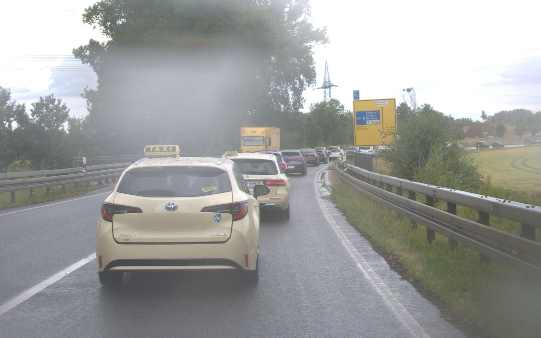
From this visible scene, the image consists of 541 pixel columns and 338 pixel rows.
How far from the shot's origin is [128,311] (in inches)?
367

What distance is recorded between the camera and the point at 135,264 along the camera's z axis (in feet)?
31.6

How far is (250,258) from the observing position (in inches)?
386

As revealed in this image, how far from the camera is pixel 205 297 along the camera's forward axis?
9984mm

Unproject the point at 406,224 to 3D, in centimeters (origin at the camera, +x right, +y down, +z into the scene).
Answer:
(241, 102, 1692)

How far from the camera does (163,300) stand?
32.3ft

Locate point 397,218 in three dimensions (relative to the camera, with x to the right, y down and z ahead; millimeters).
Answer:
(2559, 1043, 19148)

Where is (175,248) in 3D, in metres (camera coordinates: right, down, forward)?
(-0.93, 0.82, 9.71)

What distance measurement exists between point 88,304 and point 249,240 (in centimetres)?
173

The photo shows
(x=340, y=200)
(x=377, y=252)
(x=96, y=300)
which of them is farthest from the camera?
(x=340, y=200)

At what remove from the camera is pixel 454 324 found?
848cm

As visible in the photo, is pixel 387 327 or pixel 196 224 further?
pixel 196 224

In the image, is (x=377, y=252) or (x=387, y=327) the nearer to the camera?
(x=387, y=327)

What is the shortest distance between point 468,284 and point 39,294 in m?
4.49

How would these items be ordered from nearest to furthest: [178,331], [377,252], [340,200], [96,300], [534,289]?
[178,331], [534,289], [96,300], [377,252], [340,200]

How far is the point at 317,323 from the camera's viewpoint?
868 cm

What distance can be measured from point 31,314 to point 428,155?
24.8 m

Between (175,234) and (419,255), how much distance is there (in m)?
4.70

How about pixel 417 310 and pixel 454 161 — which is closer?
pixel 417 310

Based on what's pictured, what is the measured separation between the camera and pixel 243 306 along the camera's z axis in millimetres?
9477

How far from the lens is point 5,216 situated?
21.9 meters

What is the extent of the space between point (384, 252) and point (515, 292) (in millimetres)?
5032

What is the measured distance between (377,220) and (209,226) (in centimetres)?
985
